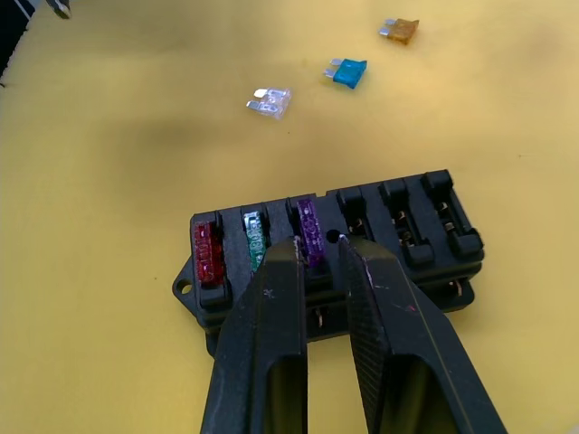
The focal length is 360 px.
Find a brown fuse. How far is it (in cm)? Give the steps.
Location: (398, 30)
Opposite edges: (384, 23), (414, 33)
Apparent span = sqrt((414 - 384)^2 + (33 - 23)^2) = 32 px
Real span: about 1.8 cm
Depth = focal length * real span / apparent span = 360 * 1.8 / 32 = 20.2 cm
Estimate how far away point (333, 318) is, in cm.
12.0
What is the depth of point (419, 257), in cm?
11.1
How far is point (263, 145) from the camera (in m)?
0.162
